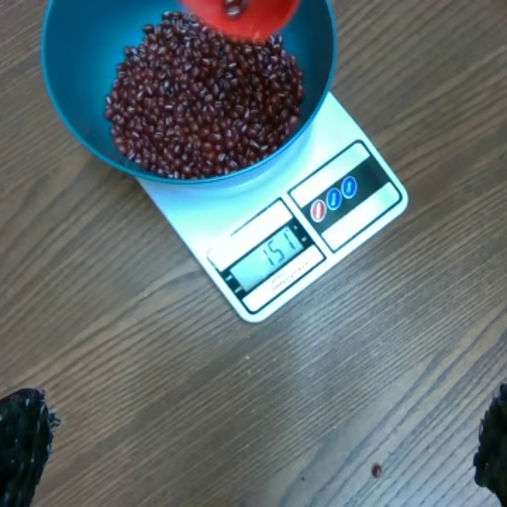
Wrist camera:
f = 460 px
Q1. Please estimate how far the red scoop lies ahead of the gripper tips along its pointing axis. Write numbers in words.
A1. six inches

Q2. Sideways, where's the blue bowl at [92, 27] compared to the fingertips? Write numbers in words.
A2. left: five inches

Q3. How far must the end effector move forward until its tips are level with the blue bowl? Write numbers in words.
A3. ten inches

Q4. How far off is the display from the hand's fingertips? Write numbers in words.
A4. nine inches

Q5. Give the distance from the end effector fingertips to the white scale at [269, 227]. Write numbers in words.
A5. nine inches

